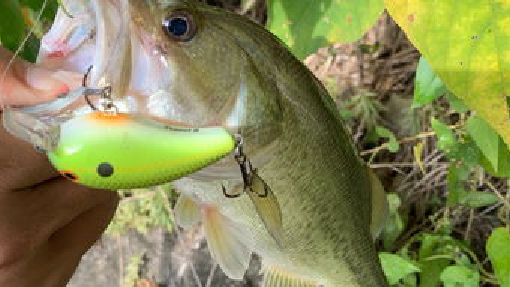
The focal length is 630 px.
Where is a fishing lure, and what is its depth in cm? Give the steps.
Position in the image: (114, 143)
Edge pixels: (3, 122), (225, 155)
Apparent span = √((225 - 3)² + (155 - 122)²) = 224 px
True span ≈ 5.1 cm
Depth = focal length · true span / apparent span = 630 · 5.1 / 224 = 14.3 cm
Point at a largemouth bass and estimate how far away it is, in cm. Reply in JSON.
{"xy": [266, 172], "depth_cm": 21.7}
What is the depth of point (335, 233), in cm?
25.2
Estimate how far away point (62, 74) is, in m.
0.18
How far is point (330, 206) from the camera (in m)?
0.24
